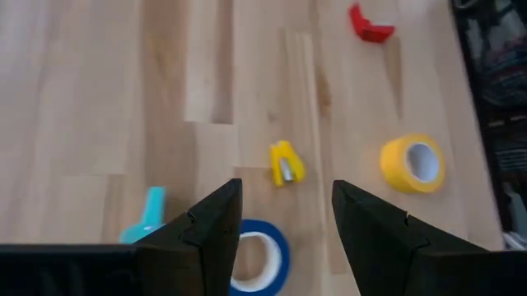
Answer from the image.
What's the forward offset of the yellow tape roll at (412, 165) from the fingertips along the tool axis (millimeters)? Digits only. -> 169
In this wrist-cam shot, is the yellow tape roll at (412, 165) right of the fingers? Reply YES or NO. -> YES
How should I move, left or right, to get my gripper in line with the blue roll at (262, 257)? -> left
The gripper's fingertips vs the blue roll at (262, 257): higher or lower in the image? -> higher
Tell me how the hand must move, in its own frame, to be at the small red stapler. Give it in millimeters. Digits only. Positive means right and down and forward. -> [115, -78, 244]
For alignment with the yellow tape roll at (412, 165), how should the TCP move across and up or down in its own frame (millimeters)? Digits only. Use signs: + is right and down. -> [149, 59]
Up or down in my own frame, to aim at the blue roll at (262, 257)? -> down
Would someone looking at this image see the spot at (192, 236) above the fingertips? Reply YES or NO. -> NO
